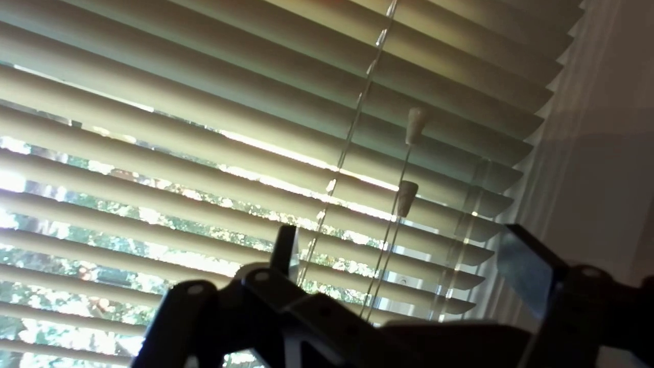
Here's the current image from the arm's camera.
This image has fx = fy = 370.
what depth is the blinds @ (245, 101) at
0.219 metres

what depth is point (396, 222) at
0.257 metres

what depth is point (152, 205) at
0.214 metres

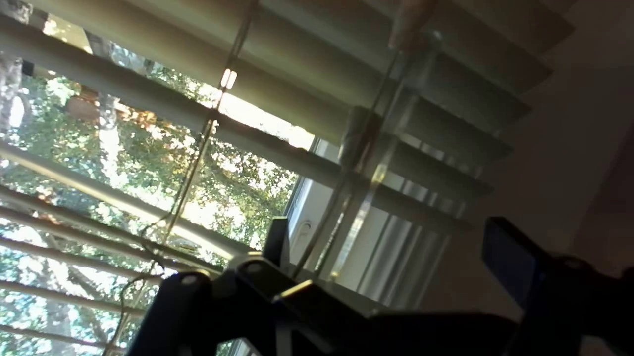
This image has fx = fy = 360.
what depth is point (497, 230) at
0.147 metres

what depth is point (504, 279) at
0.142 metres

what depth is point (502, 219) at
0.151 metres

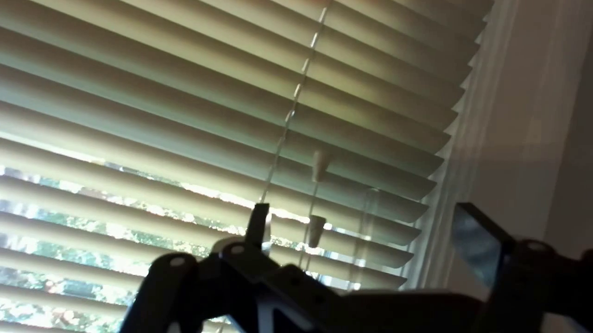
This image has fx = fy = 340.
what depth is point (548, 156) at
0.287 metres

what depth is point (338, 307) at
0.081 metres

what depth is point (399, 42) at
0.268 metres

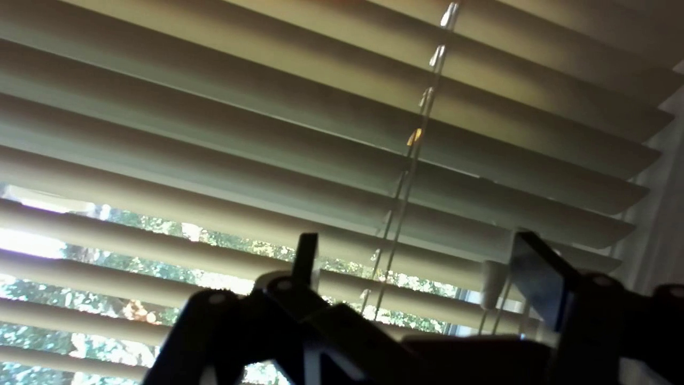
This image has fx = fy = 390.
what depth is point (163, 78) at
0.164 metres

what depth is the pale tassel @ (493, 284) at
0.204 metres

what depth is point (298, 58) at
0.172 metres

